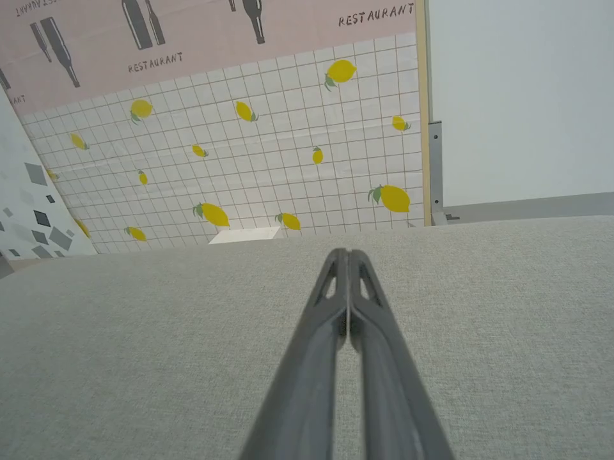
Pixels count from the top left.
depth to the point at [275, 179] ... 37.8 in.
camera-to-point at [79, 34] distance ... 34.9 in.
the point at [563, 329] compared to the point at [54, 177], nearer ... The point at [563, 329].
farther object (the point at [323, 308] | the point at [57, 105]) ... The point at [57, 105].
est. distance the point at [543, 431] to the point at [275, 179] ... 34.1 in.
the point at [543, 431] camera depth ... 6.6 in.
line length the point at [79, 34] to the point at [54, 177] ... 20.3 in.
